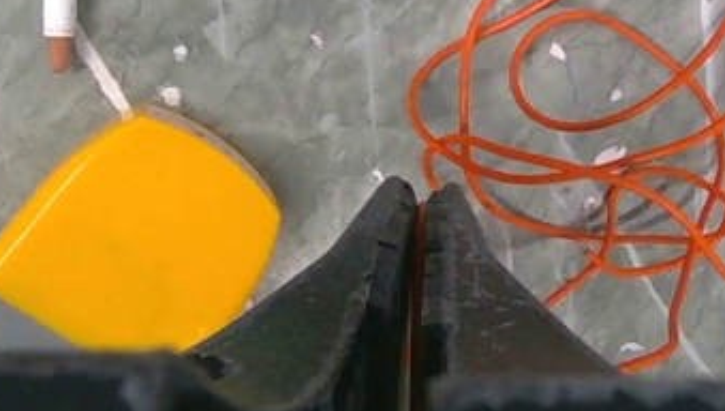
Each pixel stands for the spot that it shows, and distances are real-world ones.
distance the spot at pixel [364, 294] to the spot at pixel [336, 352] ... 1.6cm
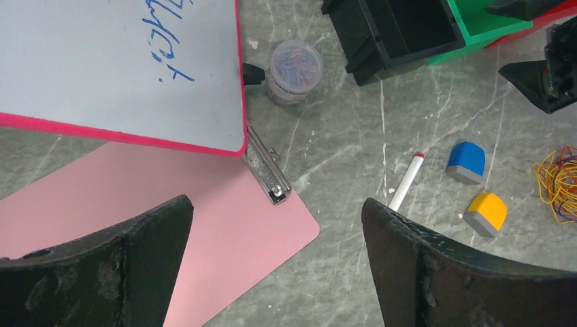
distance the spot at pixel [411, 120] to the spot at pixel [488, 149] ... 13.6cm
